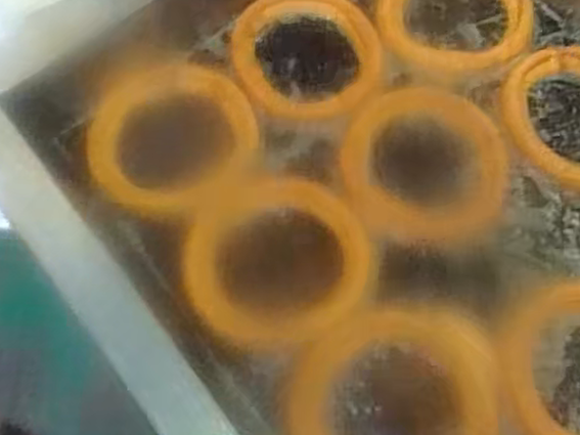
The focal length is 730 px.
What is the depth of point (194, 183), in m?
0.657
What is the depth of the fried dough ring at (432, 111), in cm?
66.7
